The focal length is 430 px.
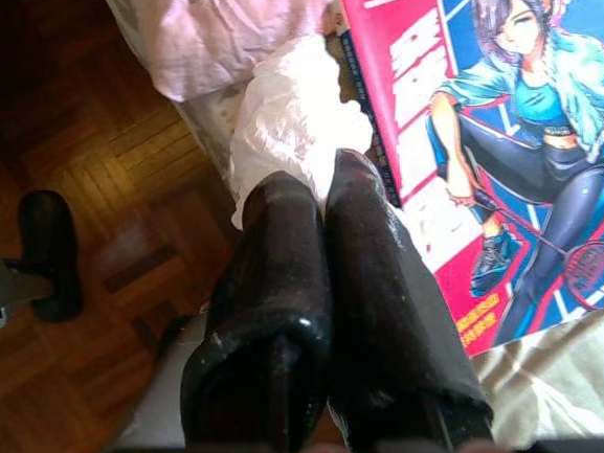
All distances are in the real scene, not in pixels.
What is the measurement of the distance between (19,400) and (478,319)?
30.09 inches

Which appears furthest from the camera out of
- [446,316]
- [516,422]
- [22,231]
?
[22,231]

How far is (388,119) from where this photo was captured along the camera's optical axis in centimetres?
21.6

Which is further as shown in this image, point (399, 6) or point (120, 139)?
point (120, 139)

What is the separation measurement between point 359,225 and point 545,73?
21.6 centimetres

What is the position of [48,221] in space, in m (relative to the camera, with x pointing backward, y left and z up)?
(-0.637, 0.389, 0.008)

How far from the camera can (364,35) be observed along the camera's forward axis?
207 mm

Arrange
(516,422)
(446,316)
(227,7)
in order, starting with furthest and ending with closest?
(516,422)
(227,7)
(446,316)

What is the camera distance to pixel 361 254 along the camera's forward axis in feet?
0.202

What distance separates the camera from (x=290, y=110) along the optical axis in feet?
0.330

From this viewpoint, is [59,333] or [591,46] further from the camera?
[59,333]

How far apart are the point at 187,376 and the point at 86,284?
2.256 ft

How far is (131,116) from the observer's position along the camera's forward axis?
643mm

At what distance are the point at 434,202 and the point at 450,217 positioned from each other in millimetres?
13

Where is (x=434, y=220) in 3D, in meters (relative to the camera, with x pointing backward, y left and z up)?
(-0.229, -0.073, 0.003)

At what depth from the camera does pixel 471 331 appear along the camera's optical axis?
0.240 m

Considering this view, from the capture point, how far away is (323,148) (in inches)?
3.50

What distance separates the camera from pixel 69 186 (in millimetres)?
650

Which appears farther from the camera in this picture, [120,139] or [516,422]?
[120,139]

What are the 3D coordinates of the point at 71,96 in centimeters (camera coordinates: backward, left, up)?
(-63.7, 35.4, 19.9)

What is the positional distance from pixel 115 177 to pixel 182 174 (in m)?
0.105

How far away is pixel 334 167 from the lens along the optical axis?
85mm

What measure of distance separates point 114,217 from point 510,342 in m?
0.593
